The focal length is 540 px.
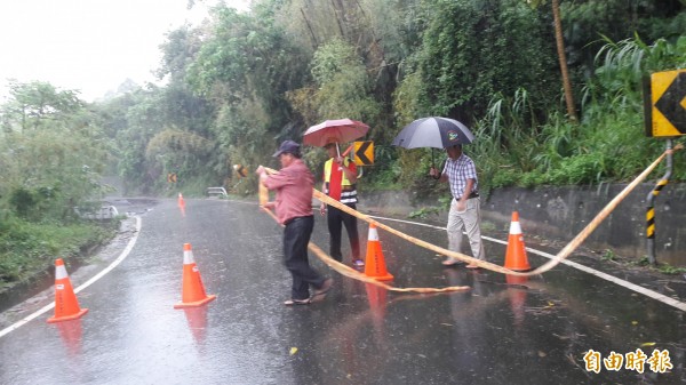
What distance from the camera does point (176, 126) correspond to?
138 feet

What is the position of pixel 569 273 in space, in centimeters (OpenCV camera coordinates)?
(292, 104, 694)

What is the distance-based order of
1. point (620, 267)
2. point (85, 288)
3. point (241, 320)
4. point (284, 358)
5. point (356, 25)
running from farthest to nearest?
point (356, 25), point (85, 288), point (620, 267), point (241, 320), point (284, 358)

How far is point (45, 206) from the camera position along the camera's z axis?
14.4 meters

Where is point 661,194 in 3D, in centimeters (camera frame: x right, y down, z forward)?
(431, 3, 731)

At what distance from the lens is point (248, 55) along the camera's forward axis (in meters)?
24.7

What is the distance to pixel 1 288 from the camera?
8203mm

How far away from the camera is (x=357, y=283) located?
7.01 metres

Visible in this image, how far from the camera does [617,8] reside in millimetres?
12688

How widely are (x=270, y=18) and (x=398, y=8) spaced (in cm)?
810

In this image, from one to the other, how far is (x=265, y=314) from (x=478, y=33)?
10126 mm

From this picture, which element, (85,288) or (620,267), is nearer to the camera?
(620,267)

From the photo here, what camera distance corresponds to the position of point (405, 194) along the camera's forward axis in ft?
51.9

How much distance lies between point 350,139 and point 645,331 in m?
4.46

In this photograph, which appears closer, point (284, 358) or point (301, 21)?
point (284, 358)

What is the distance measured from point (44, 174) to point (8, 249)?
5.45 metres

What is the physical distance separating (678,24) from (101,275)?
41.6 ft

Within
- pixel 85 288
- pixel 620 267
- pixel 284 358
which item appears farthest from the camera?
pixel 85 288

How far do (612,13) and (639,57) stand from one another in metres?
4.19

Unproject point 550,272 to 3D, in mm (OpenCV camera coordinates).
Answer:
(2712, 1046, 7055)

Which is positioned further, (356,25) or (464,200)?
(356,25)

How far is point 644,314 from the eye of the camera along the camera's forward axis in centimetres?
515

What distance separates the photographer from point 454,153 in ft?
24.0
